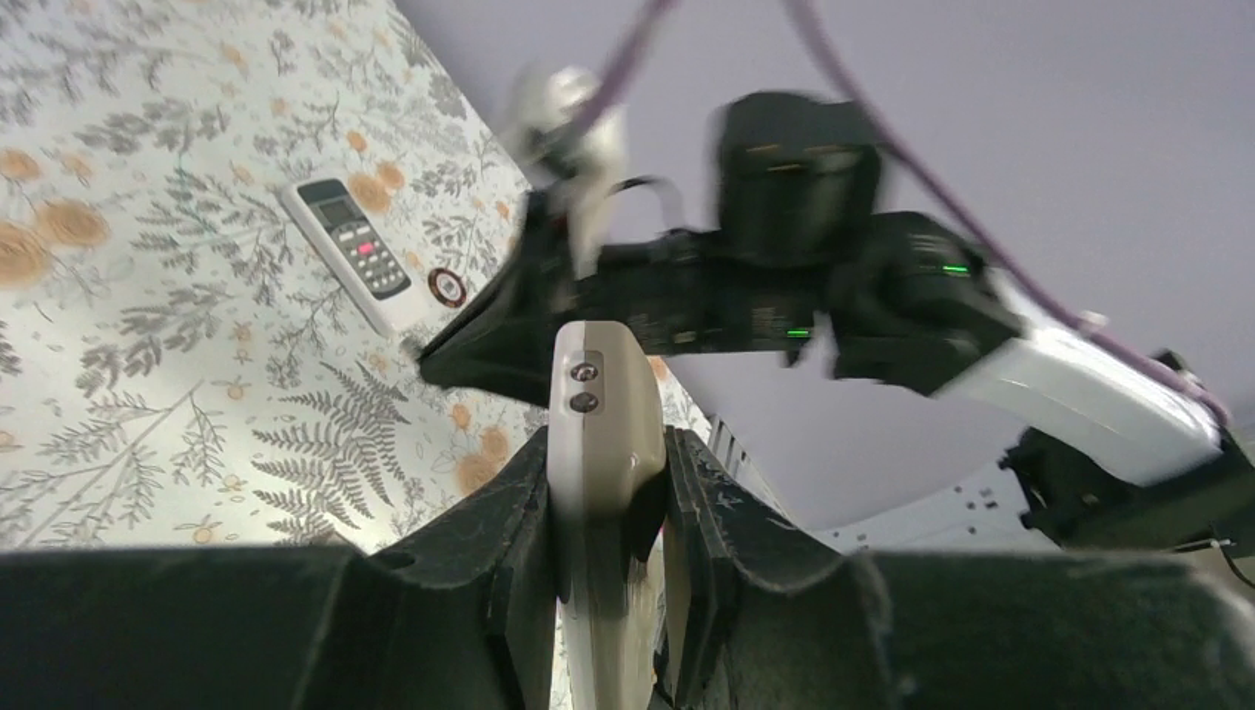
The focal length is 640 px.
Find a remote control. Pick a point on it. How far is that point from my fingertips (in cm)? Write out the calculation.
Where the fingertips would meet: at (621, 442), depth ≈ 14.9 cm
Remote control: at (324, 210), depth ≈ 47.8 cm
Forward = object depth − fingertip depth = 47.8 − 14.9 = 32.9 cm
Right of the fingertips ≈ -22.9 cm
Down from the fingertips ≈ -13.3 cm
Total distance = √(forward² + right² + down²) = √(32.9² + (-22.9)² + (-13.3)²) = 42.2 cm
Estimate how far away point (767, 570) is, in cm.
7.0
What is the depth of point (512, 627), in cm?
7.0
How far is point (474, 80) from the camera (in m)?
0.744
